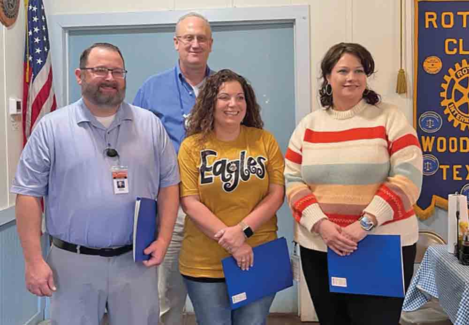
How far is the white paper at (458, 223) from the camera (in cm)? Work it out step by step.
Edges: (456, 193), (455, 254)
Actual span ≈ 31.1 cm
Apparent span = √((456 − 455)² + (254 − 193)²) = 61 px
Focal length ≈ 470 px
Distance from the camera = focal length × actual span / apparent span = 470 × 31.1 / 61 = 239.6 cm
